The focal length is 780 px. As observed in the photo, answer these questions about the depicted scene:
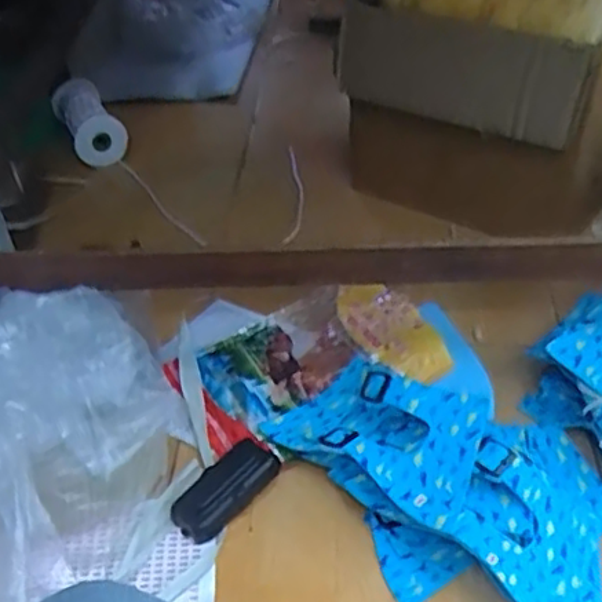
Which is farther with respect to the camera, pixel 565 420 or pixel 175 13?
pixel 175 13

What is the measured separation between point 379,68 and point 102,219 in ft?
1.461

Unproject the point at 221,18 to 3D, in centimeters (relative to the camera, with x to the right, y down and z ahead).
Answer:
(-16.0, -54.8, 157.8)

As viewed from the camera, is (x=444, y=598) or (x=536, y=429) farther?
(x=536, y=429)

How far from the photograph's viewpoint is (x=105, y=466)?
2.177 ft

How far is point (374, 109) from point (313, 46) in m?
0.610

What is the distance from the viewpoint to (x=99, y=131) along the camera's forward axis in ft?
3.966

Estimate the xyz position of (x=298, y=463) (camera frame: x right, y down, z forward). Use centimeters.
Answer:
(-0.3, 15.7, 74.3)

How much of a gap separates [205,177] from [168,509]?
770 mm

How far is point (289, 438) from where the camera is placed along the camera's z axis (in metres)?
0.745

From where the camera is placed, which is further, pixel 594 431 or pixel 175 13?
pixel 175 13

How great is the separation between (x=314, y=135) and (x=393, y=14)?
372 millimetres

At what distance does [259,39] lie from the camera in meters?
1.623

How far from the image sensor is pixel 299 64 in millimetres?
1534

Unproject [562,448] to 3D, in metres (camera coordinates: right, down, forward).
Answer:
(0.246, 0.140, 0.752)

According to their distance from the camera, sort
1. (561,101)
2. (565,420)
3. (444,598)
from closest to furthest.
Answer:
(444,598), (565,420), (561,101)

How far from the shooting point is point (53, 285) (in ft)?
2.370

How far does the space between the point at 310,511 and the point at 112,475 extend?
0.608ft

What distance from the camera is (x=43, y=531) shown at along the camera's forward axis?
0.626 m

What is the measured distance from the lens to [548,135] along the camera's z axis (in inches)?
35.38

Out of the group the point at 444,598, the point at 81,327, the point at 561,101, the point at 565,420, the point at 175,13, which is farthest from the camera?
the point at 175,13

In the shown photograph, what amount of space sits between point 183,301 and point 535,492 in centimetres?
45.1

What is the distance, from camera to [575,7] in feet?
2.927
